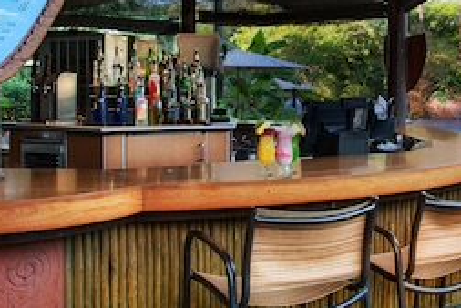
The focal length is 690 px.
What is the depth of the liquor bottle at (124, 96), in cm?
428.1
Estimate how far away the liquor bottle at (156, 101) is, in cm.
455.9
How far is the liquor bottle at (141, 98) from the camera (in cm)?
438.3
